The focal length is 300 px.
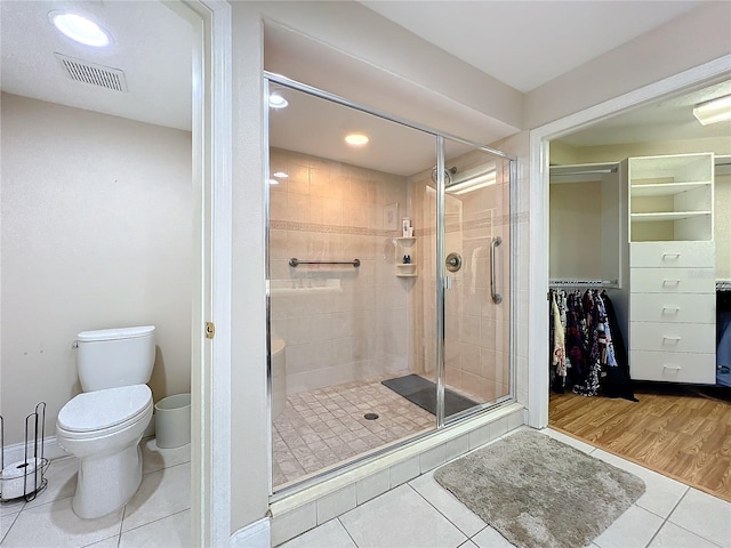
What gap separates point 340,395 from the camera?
2576 mm

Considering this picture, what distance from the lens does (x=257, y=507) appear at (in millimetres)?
1174

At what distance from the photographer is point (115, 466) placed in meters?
1.42

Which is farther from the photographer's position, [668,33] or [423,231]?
[423,231]

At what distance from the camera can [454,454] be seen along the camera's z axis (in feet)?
5.83

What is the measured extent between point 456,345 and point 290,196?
5.98 ft

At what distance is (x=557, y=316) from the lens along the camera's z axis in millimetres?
2641

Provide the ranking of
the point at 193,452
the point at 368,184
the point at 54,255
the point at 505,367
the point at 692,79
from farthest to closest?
the point at 368,184 > the point at 505,367 > the point at 54,255 > the point at 692,79 > the point at 193,452

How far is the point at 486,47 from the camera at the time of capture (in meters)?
1.73

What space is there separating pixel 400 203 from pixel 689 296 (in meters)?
2.58

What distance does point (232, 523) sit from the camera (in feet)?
3.68

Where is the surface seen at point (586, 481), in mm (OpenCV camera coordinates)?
(1137, 1067, 1558)

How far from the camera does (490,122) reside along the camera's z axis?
6.81 ft

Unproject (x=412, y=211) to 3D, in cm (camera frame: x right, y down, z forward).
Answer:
(48, -63, 305)

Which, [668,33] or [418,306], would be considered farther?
[418,306]

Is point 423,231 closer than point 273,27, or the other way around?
point 273,27

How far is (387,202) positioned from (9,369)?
287cm

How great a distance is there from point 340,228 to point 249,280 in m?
1.70

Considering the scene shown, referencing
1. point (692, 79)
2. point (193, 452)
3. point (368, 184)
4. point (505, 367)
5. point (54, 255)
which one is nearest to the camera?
point (193, 452)

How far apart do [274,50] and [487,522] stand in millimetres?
2314

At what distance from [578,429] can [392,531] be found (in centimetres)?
158

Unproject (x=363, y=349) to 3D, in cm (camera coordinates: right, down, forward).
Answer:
(-2, 74, 294)

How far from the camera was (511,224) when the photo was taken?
227cm
